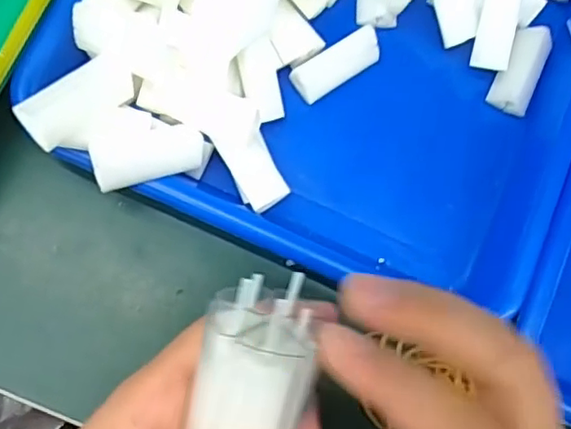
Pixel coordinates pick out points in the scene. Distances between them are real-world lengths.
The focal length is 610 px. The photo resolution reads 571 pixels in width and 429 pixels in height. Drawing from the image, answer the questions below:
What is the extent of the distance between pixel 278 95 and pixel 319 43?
0.04m

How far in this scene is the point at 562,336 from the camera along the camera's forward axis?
1.025 ft

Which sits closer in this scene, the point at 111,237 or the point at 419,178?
the point at 111,237

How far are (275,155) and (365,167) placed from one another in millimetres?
48

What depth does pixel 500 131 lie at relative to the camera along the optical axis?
322 millimetres

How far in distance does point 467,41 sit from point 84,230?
21.2 cm

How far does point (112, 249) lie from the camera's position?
28.4 cm

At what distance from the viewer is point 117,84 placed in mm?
262

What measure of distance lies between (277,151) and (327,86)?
0.139 ft

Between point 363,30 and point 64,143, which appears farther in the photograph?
point 363,30

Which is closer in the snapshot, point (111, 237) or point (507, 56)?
point (111, 237)

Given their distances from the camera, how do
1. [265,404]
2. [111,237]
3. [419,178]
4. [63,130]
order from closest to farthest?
[265,404] < [63,130] < [111,237] < [419,178]

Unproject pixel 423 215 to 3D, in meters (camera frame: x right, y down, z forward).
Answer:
(0.070, 0.001, 0.309)

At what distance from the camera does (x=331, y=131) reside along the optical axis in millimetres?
307

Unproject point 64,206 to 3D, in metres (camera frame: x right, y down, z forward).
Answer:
(-0.102, -0.004, 0.281)

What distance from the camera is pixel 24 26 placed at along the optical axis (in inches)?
10.22

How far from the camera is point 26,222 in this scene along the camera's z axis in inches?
11.01

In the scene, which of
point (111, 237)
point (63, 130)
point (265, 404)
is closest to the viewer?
point (265, 404)

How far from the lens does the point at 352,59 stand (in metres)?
0.31

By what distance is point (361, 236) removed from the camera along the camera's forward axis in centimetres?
30.1

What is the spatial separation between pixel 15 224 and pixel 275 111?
0.13m

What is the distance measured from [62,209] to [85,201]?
1.1 cm

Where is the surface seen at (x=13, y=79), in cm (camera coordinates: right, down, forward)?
(-11.8, -5.8, 26.4)
